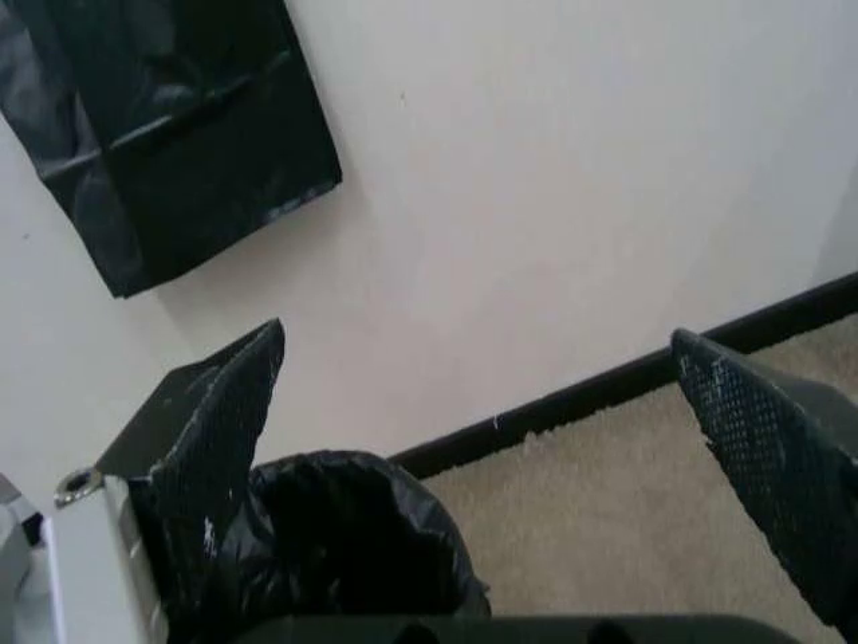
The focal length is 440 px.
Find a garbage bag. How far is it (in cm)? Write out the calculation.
Pixel: (168, 121)
Endpoints: (32, 161), (301, 53)
Span in the image = sqrt((301 - 32)^2 + (161 - 53)^2) = 290 px
Real span: about 30.2 cm
Depth = focal length * real span / span in the image = 440 * 30.2 / 290 = 45.8 cm
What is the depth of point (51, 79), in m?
0.43
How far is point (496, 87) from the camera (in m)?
0.49
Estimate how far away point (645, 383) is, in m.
0.66
